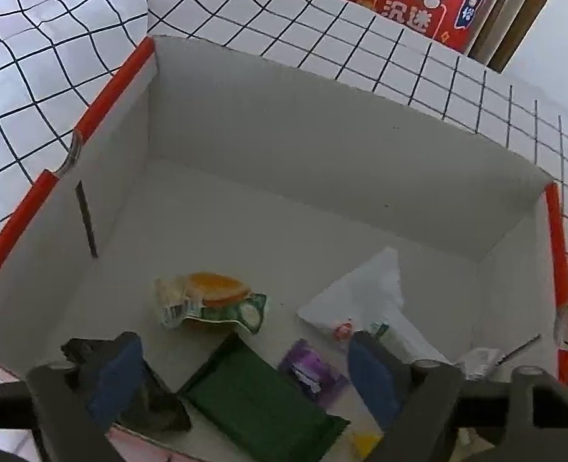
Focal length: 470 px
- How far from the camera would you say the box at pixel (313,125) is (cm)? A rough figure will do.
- That's 29 centimetres.
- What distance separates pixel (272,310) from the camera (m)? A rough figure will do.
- Its depth is about 0.29 metres.
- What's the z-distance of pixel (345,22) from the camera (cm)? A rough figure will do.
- Around 50 centimetres.
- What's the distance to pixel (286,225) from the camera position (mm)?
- Estimated at 328 millimetres.
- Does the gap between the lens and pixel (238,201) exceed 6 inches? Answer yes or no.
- yes
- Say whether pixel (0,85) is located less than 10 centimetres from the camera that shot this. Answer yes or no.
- no
